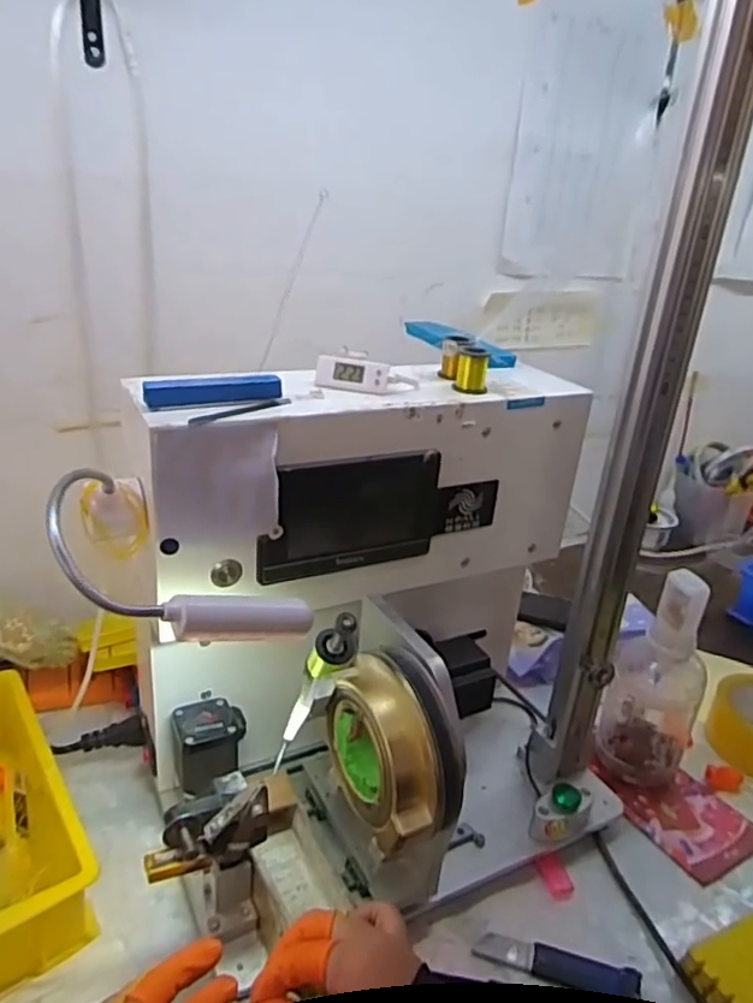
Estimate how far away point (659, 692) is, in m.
0.59
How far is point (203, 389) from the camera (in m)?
0.44
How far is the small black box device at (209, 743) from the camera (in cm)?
52.7
